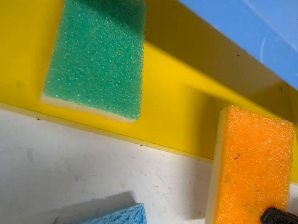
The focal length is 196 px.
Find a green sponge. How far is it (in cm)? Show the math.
Location: (98, 53)
Edges: (57, 32), (143, 53)
Size in pixels = √((143 − 57)² + (53 − 32)²) = 89 px
Actual size ≈ 6.7 cm
Depth = focal length × actual size / size in pixels = 196 × 6.7 / 89 = 14.8 cm
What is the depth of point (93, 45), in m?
0.150
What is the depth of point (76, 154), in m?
0.156
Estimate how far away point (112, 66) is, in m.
0.156
